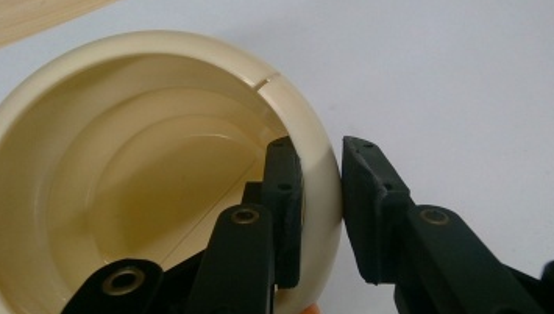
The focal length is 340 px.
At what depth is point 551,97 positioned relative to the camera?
211mm

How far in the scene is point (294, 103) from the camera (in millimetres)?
104

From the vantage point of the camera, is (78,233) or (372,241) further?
(78,233)

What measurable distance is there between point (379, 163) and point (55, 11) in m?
0.237

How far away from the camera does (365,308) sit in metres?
0.177

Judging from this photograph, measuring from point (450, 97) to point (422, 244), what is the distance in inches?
6.79

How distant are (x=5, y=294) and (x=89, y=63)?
0.074 meters

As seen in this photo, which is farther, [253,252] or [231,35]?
[231,35]

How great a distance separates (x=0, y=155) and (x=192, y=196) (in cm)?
8.1

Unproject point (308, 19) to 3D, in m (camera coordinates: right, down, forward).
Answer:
(0.020, -0.087, 0.215)

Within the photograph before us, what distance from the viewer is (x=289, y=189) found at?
0.082 m

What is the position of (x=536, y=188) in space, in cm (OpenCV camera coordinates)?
(15.8, 1.9, 19.6)

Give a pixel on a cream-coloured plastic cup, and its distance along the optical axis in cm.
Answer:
(120, 169), 16.7 cm

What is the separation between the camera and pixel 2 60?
200 mm

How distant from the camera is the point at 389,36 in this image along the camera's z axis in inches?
8.48

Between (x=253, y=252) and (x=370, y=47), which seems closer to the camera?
(x=253, y=252)

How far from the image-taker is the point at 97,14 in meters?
0.209

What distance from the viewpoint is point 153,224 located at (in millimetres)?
174
